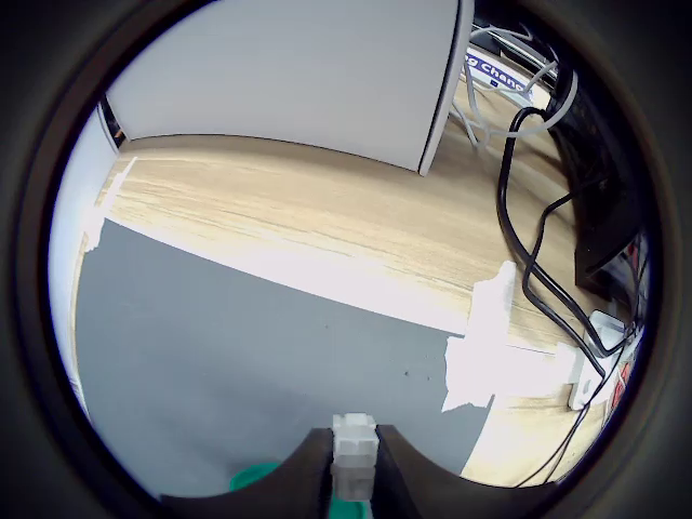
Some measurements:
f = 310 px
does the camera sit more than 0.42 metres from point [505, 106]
no
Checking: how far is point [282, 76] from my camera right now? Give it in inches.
5.2
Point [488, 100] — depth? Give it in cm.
22.4
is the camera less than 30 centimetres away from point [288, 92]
yes
